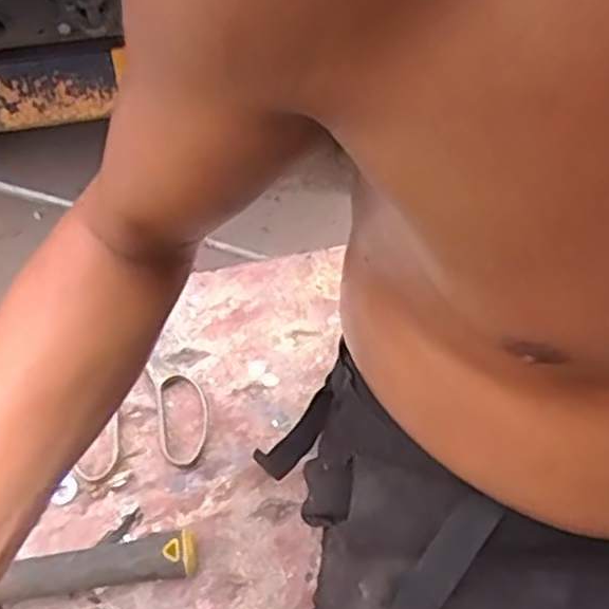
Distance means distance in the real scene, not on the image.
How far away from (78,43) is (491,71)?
2013 mm

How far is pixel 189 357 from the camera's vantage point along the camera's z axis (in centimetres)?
67.8

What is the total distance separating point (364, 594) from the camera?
0.45m

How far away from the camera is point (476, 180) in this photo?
219 millimetres

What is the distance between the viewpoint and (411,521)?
43.0cm

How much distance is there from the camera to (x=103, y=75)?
2064 mm

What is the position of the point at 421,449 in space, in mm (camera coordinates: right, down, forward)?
(72, 89, 452)

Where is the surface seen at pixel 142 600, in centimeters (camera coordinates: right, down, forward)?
(-12.0, 21.9, 55.1)

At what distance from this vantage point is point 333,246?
751mm

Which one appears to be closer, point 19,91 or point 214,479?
point 214,479

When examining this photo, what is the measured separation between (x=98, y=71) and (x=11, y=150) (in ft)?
2.57

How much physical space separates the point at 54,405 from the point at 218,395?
28.7 centimetres

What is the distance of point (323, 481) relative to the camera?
0.50 m

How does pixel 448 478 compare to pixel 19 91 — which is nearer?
pixel 448 478

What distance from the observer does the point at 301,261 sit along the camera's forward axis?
0.74 metres

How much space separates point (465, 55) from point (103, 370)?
26.6 centimetres

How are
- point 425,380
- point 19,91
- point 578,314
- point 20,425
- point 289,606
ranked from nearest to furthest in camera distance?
1. point 578,314
2. point 20,425
3. point 425,380
4. point 289,606
5. point 19,91

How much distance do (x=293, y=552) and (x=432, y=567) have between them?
0.562 feet

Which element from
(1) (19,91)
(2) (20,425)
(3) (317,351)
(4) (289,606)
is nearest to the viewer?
(2) (20,425)

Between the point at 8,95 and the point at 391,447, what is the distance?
1903 mm

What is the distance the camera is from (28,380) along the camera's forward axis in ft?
1.21

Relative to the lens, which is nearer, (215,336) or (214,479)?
(214,479)

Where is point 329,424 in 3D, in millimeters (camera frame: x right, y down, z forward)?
(17, 84, 519)
